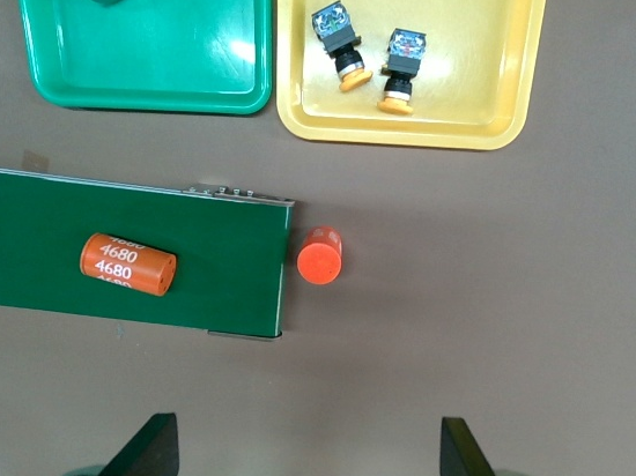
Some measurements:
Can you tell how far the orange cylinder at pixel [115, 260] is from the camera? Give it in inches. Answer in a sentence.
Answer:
Measured from the camera, the orange cylinder at pixel [115, 260] is 17.8 inches away.
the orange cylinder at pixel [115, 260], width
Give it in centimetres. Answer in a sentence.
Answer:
The width across the orange cylinder at pixel [115, 260] works out to 4.6 centimetres.
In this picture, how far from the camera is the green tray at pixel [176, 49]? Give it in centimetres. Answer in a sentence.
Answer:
The camera sees the green tray at pixel [176, 49] at a depth of 47.9 centimetres.
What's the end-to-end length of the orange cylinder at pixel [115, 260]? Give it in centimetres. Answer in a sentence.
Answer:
The maximum extent of the orange cylinder at pixel [115, 260] is roughly 9.0 centimetres.
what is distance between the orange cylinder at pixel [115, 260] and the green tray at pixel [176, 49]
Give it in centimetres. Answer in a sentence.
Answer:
distance from the orange cylinder at pixel [115, 260] to the green tray at pixel [176, 49] is roughly 23.6 centimetres
